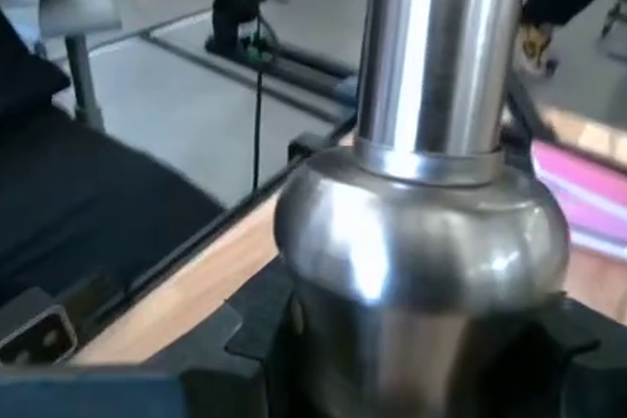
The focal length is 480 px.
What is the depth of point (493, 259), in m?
0.061
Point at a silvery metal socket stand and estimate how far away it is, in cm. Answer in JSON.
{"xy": [424, 236], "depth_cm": 6.1}
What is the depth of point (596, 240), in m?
0.419
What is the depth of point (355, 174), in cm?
6.8
